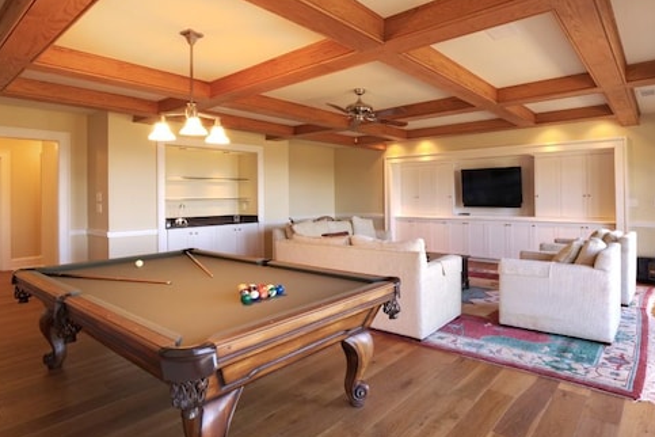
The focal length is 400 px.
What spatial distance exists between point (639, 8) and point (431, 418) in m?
2.90

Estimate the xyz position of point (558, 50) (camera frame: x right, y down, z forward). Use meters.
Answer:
(1.97, -1.43, 3.11)

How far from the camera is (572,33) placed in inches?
92.6

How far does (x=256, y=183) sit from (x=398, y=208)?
3068 millimetres

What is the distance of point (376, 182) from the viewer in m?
8.68

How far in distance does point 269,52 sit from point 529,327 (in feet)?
11.2

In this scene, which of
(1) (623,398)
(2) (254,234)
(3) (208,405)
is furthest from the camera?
(2) (254,234)

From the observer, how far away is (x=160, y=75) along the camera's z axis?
3.96 meters

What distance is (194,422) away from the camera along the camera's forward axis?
5.62ft

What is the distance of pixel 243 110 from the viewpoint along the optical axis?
4.98 m

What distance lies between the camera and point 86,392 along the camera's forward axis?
116 inches

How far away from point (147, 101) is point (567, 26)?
466 cm

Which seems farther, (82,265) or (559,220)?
(559,220)

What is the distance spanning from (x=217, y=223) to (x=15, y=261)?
156 inches

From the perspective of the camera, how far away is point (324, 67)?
3112mm

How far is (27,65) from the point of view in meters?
3.24

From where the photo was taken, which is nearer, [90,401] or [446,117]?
[90,401]

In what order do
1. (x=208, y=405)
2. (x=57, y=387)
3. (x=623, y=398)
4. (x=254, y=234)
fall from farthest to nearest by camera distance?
(x=254, y=234), (x=57, y=387), (x=623, y=398), (x=208, y=405)

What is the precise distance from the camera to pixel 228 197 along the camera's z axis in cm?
785

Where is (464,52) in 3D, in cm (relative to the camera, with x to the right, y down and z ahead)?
(119, -144, 322)

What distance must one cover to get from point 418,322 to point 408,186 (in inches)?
206

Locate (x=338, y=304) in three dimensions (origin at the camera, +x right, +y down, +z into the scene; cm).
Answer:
(7, 44, 209)

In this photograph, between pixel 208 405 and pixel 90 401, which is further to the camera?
pixel 90 401
